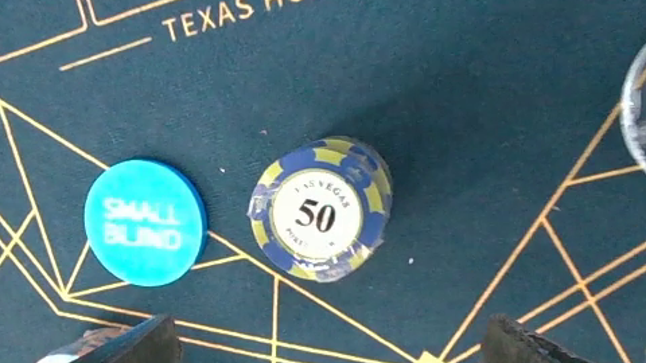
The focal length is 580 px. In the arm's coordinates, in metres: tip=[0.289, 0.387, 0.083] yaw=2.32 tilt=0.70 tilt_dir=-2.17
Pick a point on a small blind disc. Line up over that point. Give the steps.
Small blind disc: at (144, 222)
Where the gripper would land: (366, 266)
Offset right in the image ≈ -0.086 m
Offset up in the image ≈ 0.016 m
Image right, in the arm's axes = (cos(yaw), sin(yaw)) = (cos(2.32), sin(2.32)) = (-0.681, 0.732)
Image up, in the arm's axes = (-sin(yaw), cos(yaw)) = (-0.732, -0.681)
Move = offset right × image right + offset up × image up = -0.086 × (-0.681, 0.732) + 0.016 × (-0.732, -0.681) = (0.047, -0.074) m
Target = tip + move = (0.289, 0.387) + (0.047, -0.074) = (0.336, 0.313) m
Distance to move = √(0.047² + (-0.074)²) = 0.088 m
Lined up before moving (within 0.02 m)? 0.088 ≥ 0.02, so no
